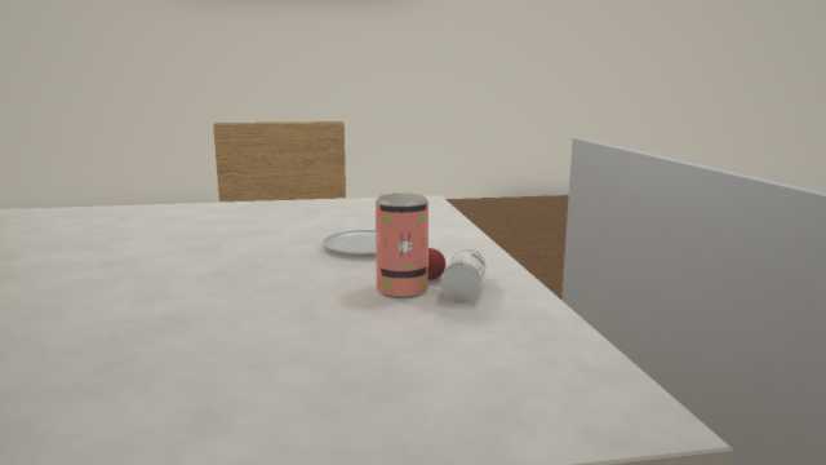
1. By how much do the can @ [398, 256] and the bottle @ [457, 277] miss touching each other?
2.2 centimeters
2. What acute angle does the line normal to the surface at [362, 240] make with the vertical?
2 deg
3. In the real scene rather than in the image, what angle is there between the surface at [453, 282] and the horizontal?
90 deg
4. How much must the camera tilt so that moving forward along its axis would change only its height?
76 deg
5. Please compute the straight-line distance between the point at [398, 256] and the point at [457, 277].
7.6 centimeters
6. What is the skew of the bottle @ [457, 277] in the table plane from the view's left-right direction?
77 deg
